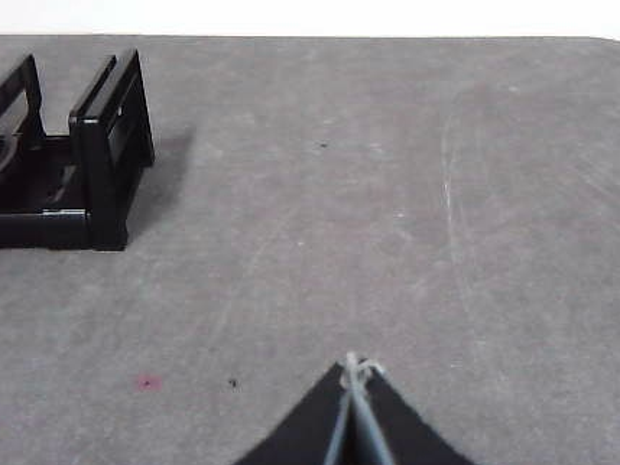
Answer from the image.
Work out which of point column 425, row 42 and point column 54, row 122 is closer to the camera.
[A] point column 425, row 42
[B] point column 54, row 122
[B] point column 54, row 122

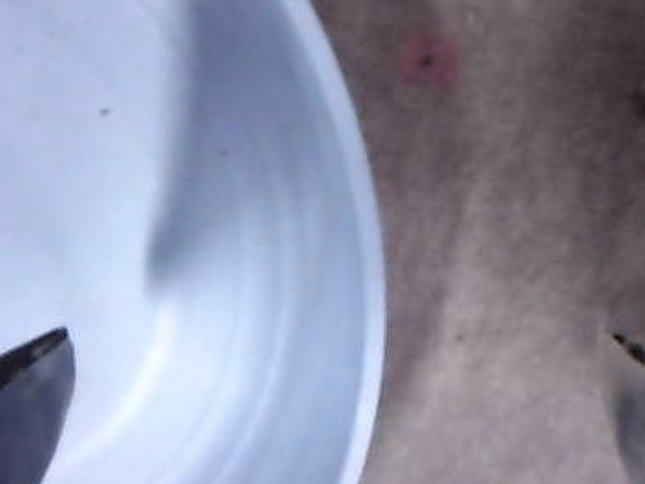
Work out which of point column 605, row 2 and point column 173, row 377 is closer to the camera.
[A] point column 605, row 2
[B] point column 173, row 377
[A] point column 605, row 2

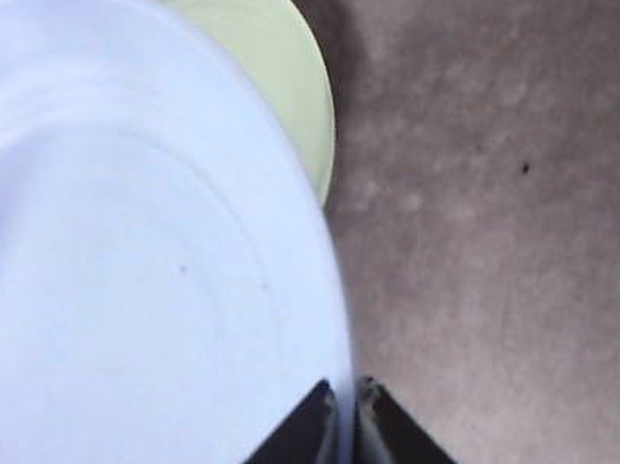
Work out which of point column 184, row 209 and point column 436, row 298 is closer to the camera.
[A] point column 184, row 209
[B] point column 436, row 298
[A] point column 184, row 209

